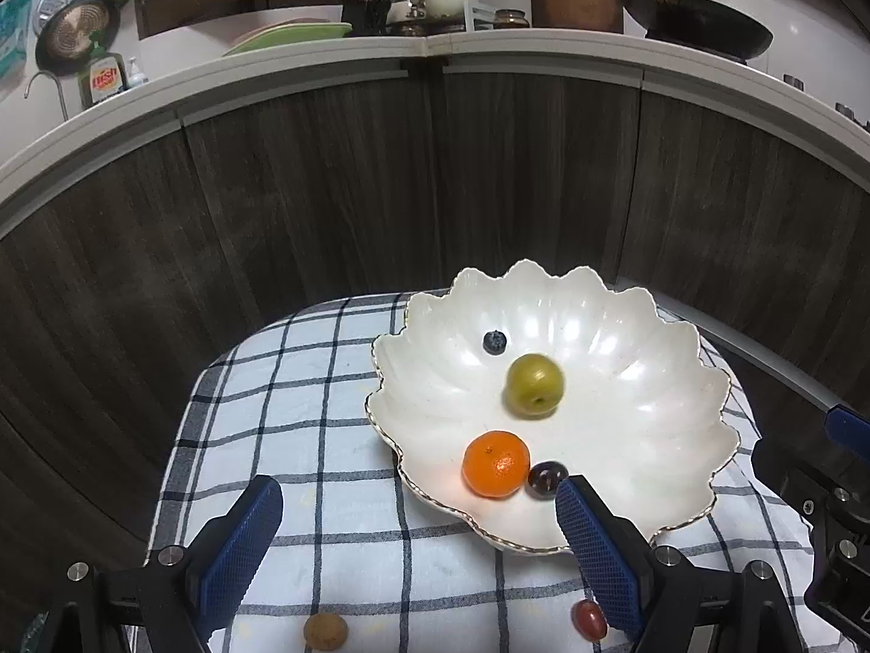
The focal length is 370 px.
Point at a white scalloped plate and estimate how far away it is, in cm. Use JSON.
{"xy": [655, 426], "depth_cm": 27.1}
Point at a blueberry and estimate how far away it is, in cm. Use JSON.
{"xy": [495, 341], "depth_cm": 34.7}
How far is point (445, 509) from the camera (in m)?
0.194
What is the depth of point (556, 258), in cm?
60.8
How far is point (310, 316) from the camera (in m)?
0.435
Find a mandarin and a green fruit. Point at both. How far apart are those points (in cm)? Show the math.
Mandarin: pixel (497, 462), depth ≈ 23.4 cm
Green fruit: pixel (534, 385), depth ≈ 28.1 cm
Gap across the image ≈ 6.3 cm
Depth gap = 28.1 - 23.4 = 4.7 cm
Straight-line distance = √(gap across the image² + depth gap²) = √(6.3² + 4.7²) = 7.9 cm
